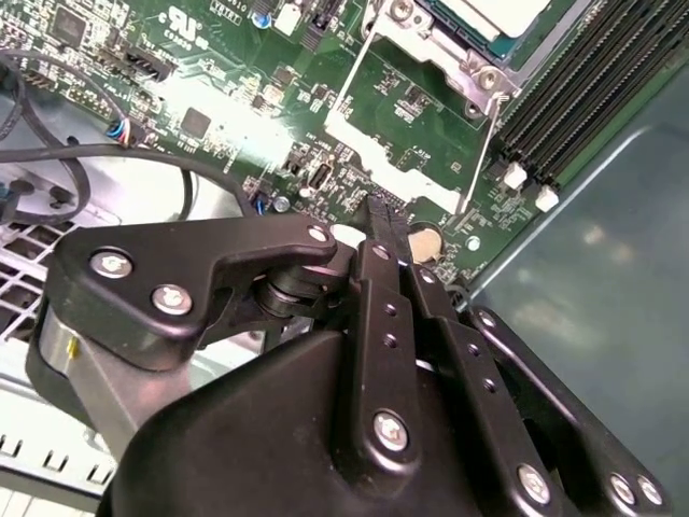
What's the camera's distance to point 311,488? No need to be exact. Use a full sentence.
From where the picture was taken, point 311,488 is about 2 inches away.
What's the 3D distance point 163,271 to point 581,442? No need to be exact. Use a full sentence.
The vector from point 163,271 to point 581,442 has a length of 4 inches.
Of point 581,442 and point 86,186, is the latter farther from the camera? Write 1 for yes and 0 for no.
1
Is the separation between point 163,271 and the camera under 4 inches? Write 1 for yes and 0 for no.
1
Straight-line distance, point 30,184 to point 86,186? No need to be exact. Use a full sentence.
distance from point 30,184 to point 86,186 is roughly 2 inches
